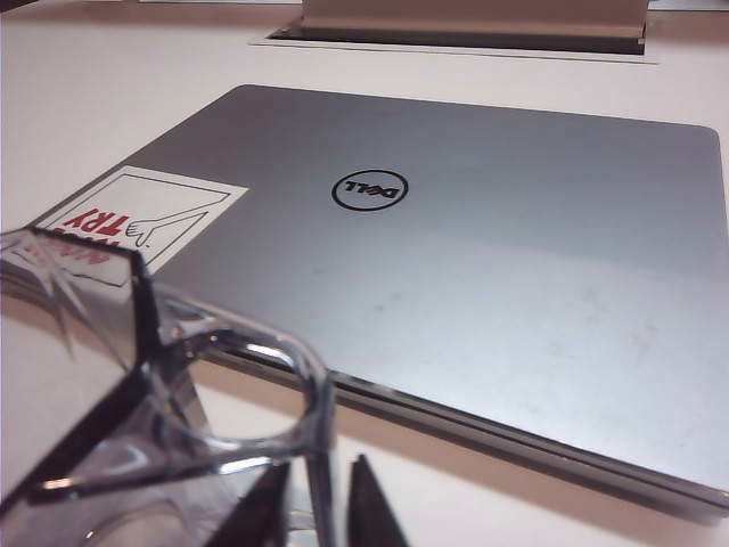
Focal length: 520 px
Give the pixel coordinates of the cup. I don't see any cup in this image.
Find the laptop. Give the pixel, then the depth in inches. x=478, y=262, 8.6 inches
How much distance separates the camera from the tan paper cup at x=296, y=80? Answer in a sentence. I'd need a view that shows the tan paper cup, and this one doesn't.
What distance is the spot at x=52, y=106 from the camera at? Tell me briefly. About 18.2 inches from the camera.
